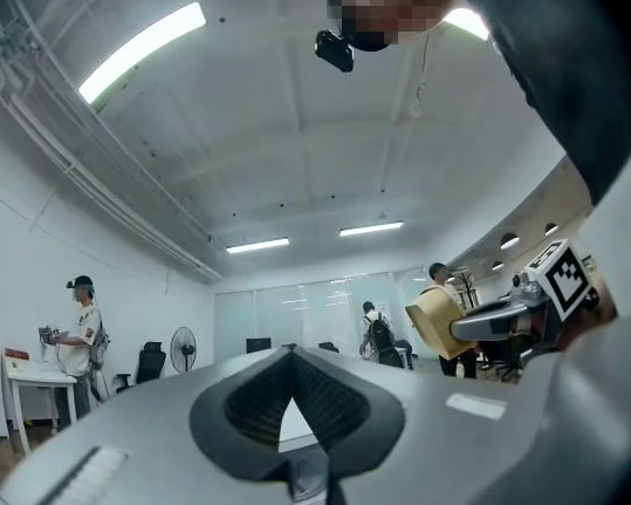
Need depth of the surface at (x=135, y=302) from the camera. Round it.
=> 7 ft
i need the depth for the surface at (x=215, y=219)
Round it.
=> 12 ft
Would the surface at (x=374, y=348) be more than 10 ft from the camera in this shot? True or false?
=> false
